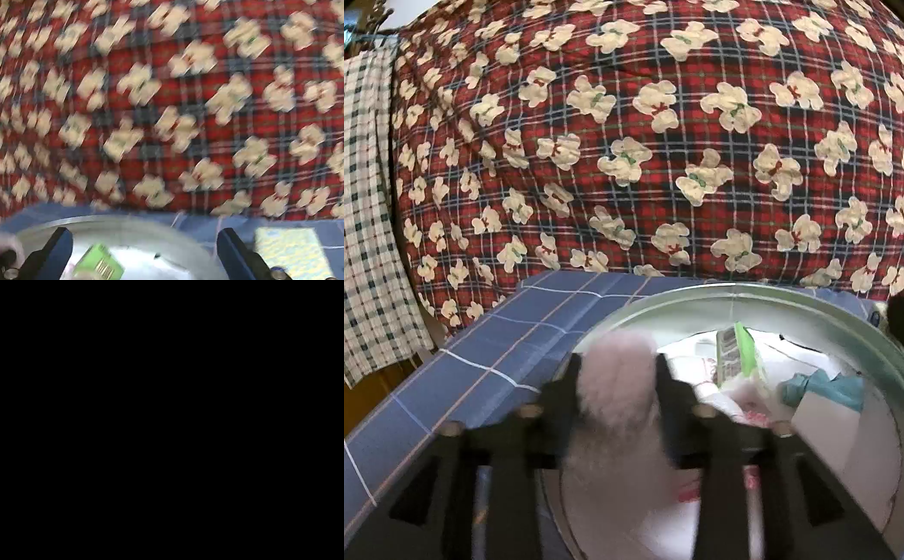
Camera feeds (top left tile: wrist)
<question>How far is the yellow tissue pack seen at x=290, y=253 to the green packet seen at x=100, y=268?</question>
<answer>214 mm.</answer>
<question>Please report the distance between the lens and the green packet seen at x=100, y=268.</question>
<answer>188 mm.</answer>
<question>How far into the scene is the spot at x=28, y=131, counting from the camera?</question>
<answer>431 mm.</answer>
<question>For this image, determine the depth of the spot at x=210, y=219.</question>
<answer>382 mm.</answer>
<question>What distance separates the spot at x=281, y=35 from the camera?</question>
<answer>310 mm.</answer>
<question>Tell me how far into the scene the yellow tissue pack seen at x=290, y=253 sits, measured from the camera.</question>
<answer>188 mm.</answer>
